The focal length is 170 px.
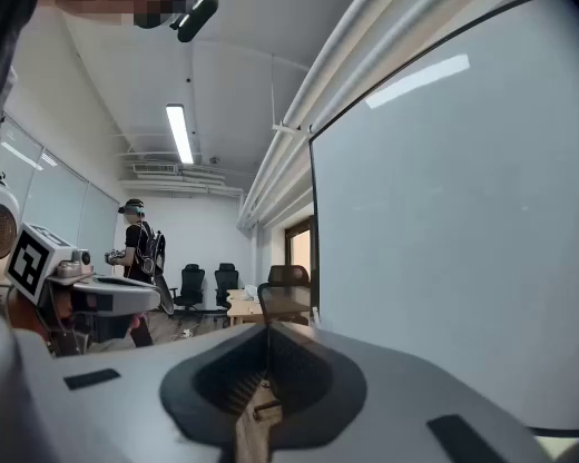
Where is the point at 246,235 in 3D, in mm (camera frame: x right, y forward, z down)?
(-964, 3706, 82)

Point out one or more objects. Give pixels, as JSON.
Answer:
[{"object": "whiteboard", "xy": [472, 242]}]

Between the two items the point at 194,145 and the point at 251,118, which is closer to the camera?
the point at 251,118

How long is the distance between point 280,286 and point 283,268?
0.492 feet

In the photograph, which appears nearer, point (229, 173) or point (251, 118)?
point (251, 118)

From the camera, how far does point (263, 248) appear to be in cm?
327.7

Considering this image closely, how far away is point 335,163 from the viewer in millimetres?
586

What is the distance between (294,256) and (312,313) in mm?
2076

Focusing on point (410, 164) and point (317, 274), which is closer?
point (410, 164)

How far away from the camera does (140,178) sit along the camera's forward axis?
271.8 cm

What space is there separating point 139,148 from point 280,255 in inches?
133.10

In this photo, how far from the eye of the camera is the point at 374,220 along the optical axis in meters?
0.444

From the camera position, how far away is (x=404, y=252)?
1.196ft

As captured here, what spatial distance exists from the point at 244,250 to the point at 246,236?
13.19 inches

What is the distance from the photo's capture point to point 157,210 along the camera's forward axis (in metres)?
3.097

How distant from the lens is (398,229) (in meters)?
0.386

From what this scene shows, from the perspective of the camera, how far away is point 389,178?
0.412m

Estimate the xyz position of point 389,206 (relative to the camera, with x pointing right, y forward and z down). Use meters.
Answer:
(0.258, 0.410, -0.067)
